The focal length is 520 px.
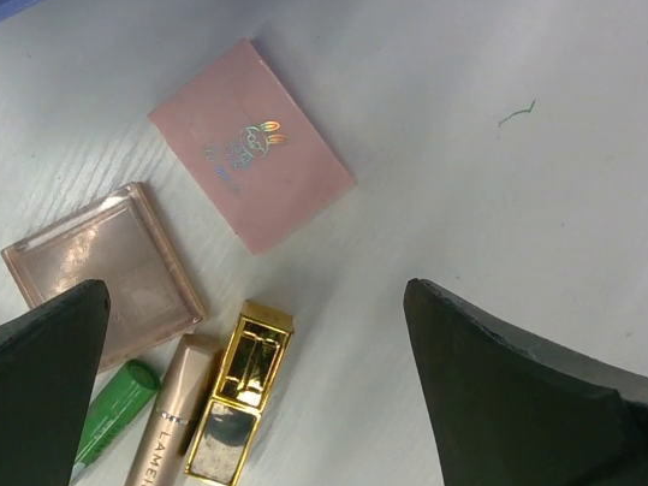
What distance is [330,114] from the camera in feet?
0.71

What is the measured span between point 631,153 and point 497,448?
0.17m

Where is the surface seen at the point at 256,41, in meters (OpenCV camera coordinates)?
(-0.028, -0.083, 0.211)

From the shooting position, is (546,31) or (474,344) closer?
(474,344)

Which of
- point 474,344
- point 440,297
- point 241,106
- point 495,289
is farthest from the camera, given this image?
point 495,289

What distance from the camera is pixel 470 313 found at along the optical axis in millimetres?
117

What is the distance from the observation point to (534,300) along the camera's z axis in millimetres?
232

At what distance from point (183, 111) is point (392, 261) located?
0.354ft

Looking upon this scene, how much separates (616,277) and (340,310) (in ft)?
0.38

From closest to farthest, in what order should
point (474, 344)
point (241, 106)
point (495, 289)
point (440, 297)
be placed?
point (474, 344)
point (440, 297)
point (241, 106)
point (495, 289)

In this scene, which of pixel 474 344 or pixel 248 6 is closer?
pixel 474 344

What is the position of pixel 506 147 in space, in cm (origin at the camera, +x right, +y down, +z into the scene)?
(7.4, -4.0, 22.3)

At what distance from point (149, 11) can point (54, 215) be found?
9.7 centimetres

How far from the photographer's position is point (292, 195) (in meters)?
0.21

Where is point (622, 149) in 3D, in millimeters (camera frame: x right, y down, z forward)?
(120, -38, 226)

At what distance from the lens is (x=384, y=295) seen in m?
0.23

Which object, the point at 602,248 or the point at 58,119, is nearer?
the point at 58,119

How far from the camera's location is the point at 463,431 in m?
0.11

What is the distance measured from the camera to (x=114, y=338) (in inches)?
8.54

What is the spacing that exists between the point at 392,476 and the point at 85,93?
216 millimetres

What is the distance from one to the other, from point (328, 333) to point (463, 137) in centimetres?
10.0

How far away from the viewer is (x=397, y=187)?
0.731 ft

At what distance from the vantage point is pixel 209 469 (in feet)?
0.70
